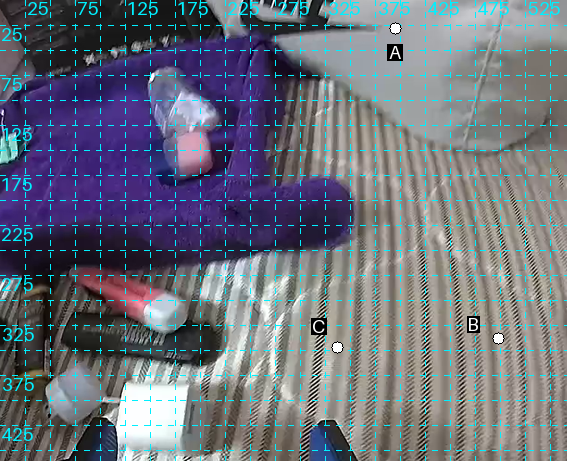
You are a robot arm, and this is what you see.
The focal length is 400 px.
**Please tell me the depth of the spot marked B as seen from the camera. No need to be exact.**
around 160 mm

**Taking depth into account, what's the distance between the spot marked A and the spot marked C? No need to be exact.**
around 179 mm

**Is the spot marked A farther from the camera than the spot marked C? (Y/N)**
Y

